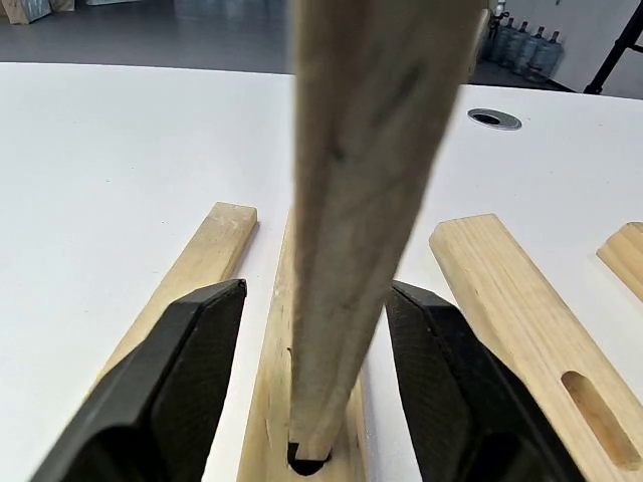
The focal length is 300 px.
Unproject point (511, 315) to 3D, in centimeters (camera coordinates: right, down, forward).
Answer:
(8.4, 2.3, 13.5)

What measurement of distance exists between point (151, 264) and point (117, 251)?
0.024 m

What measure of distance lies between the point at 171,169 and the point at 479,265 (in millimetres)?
221

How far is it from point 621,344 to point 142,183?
0.985 feet

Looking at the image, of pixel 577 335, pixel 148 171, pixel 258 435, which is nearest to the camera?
pixel 258 435

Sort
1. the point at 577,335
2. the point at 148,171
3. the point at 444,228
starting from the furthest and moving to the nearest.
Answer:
the point at 148,171 → the point at 444,228 → the point at 577,335

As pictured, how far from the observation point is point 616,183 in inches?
10.51

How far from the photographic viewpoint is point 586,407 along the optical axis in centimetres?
11.5

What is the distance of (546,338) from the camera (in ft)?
0.417

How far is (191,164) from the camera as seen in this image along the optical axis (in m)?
0.239

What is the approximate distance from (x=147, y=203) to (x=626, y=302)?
0.964 ft

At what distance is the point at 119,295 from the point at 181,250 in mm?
39

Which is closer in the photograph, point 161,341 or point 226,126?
point 161,341

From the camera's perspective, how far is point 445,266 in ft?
0.558

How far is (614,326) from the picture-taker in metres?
0.158

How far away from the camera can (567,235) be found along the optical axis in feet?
0.683

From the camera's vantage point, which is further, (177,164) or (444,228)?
(177,164)

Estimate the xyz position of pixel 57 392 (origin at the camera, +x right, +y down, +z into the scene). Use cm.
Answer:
(-10.1, 4.9, 11.7)

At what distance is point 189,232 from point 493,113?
0.373 m

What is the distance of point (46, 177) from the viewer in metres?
0.216

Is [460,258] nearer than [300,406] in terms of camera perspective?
No

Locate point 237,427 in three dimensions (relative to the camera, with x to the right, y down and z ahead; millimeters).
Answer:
(-30, 59, 111)

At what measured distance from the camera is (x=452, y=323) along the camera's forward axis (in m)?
0.068
